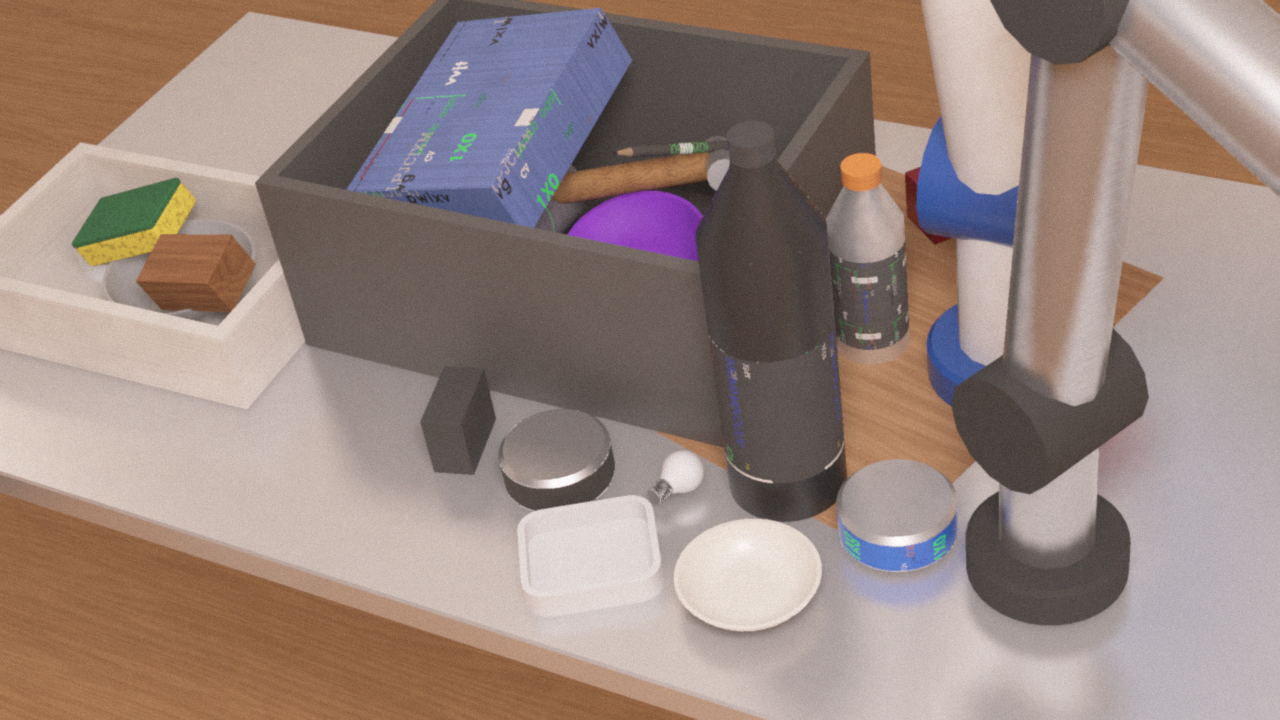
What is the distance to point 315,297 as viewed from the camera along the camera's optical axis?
1576 millimetres

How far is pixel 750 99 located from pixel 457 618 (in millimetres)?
520

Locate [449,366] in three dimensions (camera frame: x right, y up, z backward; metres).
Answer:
(-0.148, -0.005, -1.495)

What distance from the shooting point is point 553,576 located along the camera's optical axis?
1.385 metres

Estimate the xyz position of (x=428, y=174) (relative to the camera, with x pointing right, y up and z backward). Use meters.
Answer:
(-0.164, 0.144, -1.494)

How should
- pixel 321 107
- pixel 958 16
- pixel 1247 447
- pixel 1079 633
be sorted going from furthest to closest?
pixel 321 107 > pixel 1247 447 > pixel 1079 633 > pixel 958 16

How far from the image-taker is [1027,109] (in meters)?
1.062

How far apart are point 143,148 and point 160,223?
275 millimetres

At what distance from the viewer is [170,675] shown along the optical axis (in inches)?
95.62

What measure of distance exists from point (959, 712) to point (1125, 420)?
21.8cm

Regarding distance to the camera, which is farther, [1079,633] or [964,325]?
[964,325]

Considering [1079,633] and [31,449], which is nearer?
[1079,633]

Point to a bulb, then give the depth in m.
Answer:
(677, 476), 1.415 m

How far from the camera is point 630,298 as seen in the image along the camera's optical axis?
140.5cm

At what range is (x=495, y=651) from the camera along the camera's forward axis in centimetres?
137.5

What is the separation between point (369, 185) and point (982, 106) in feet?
1.684

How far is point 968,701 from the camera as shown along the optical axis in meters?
1.258

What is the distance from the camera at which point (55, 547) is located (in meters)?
2.633

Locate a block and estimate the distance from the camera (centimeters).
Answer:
(196, 272), 158.2 centimeters
